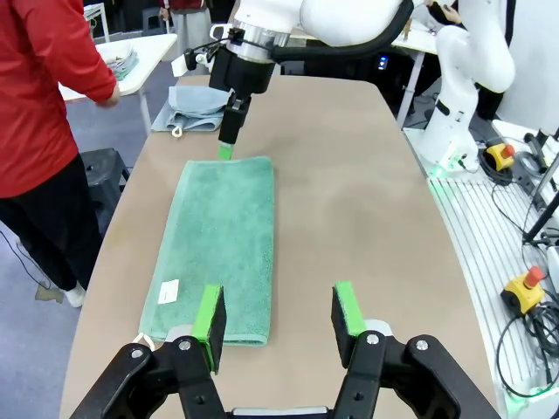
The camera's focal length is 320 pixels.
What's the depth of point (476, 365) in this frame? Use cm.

35.9cm

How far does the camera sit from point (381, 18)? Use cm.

33.9cm

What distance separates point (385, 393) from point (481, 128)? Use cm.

320.4cm

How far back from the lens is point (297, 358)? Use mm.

372mm

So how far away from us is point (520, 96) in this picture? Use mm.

2124mm

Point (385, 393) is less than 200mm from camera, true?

no

